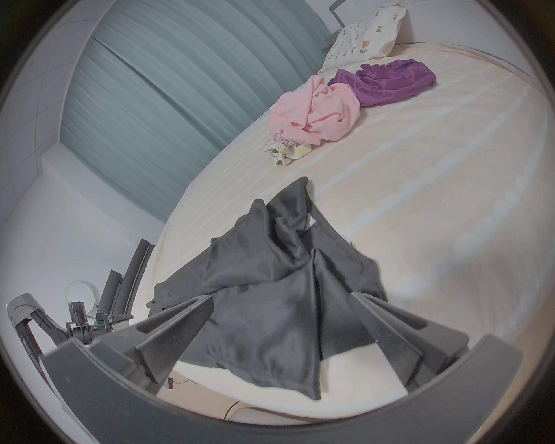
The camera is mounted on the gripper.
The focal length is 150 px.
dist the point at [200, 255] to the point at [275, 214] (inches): 8.3
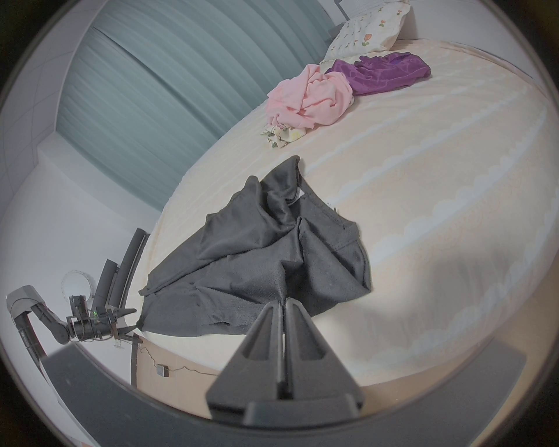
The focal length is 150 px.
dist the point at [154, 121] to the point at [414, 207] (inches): 83.4
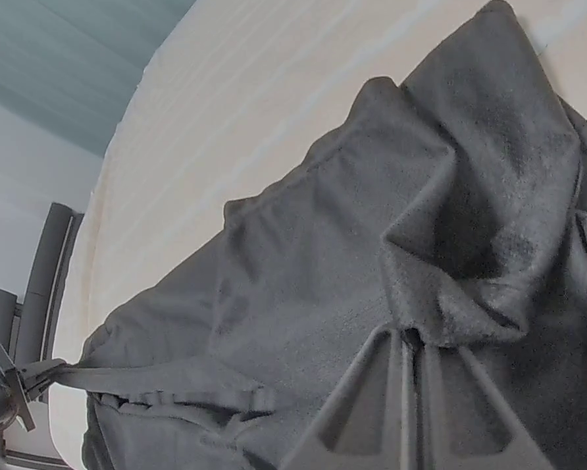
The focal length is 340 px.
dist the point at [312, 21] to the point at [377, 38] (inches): 4.5
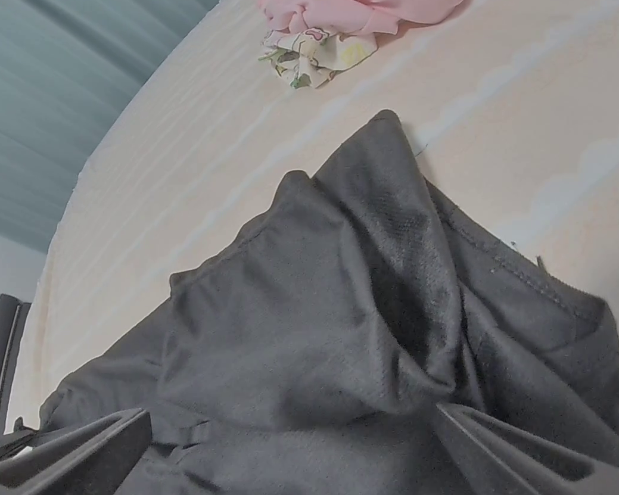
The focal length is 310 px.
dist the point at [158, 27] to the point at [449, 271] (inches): 64.3
